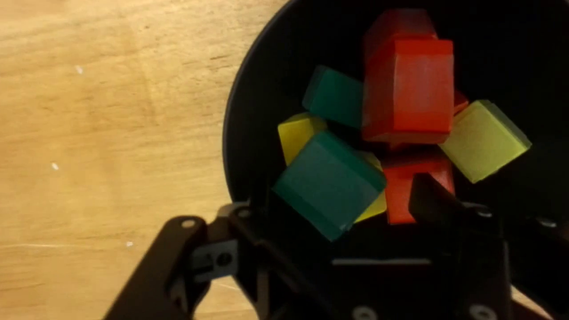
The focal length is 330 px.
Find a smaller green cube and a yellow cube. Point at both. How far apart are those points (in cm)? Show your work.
Smaller green cube: pixel (335, 97), depth ~ 17.0 cm
Yellow cube: pixel (484, 140), depth ~ 16.5 cm
Gap across the image ~ 7.8 cm
Depth gap = 17.0 - 16.5 = 0.5 cm
Straight-line distance = sqrt(gap across the image**2 + depth gap**2) = sqrt(7.8**2 + 0.5**2) = 7.8 cm
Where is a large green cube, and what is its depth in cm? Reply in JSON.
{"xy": [330, 184], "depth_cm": 15.0}
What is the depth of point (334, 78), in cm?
16.6
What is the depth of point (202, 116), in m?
0.22
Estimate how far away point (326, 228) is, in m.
0.15
